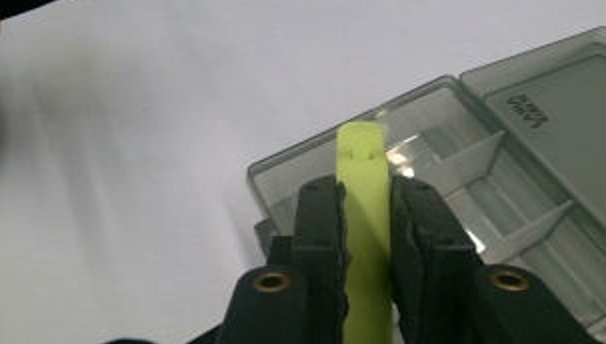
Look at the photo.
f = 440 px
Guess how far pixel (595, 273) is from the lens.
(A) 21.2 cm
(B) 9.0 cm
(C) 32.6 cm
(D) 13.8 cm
A
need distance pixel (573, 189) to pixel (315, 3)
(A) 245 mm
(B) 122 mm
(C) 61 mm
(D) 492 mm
A
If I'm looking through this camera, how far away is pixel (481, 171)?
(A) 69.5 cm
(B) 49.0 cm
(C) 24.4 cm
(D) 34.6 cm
C
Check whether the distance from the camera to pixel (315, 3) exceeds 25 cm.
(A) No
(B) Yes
B
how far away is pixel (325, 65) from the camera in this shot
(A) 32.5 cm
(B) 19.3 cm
A
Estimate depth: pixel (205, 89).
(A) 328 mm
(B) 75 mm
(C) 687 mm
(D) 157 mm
A
